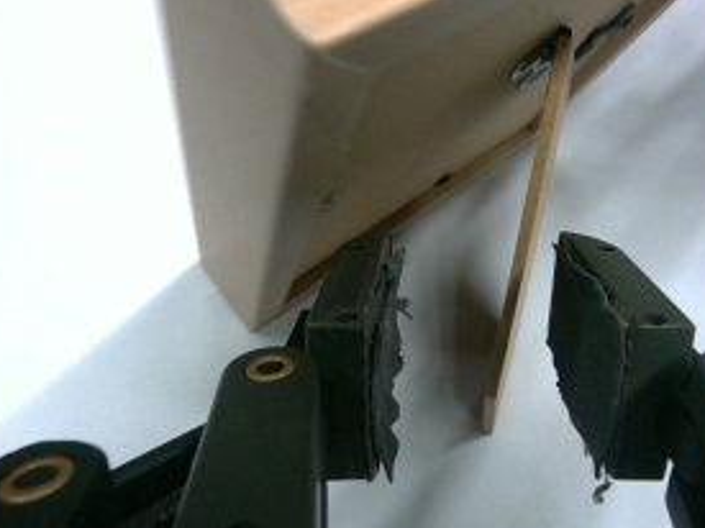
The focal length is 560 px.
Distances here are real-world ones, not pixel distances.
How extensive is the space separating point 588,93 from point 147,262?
0.168 m

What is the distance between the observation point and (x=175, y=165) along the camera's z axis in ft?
0.634

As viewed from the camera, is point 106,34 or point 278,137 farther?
point 106,34

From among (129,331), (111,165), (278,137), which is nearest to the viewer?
(278,137)

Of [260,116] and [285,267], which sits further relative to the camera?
[285,267]

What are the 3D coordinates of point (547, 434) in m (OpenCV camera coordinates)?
(0.048, 0.042, 0.133)

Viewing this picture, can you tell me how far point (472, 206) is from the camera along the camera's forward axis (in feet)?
0.580

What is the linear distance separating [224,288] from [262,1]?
111 mm

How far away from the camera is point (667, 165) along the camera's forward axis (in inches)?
7.19

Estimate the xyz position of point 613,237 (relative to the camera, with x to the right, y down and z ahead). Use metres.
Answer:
(0.082, -0.008, 0.166)

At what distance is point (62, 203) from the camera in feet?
0.611

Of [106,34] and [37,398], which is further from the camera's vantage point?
[106,34]

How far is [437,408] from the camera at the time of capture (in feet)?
0.457

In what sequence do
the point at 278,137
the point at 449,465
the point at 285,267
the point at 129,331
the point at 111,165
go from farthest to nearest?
the point at 111,165
the point at 129,331
the point at 449,465
the point at 285,267
the point at 278,137

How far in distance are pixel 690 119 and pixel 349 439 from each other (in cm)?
19.4

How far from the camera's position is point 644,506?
0.401 feet

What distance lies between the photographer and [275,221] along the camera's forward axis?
0.085 meters

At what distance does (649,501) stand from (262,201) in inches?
4.41

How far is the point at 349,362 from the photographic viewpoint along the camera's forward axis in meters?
0.071

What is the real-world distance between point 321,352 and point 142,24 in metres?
0.218

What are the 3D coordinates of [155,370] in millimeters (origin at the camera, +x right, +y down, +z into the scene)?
(-50, 28, 151)

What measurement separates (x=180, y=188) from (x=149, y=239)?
21 millimetres

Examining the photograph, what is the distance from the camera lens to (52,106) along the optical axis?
213 mm
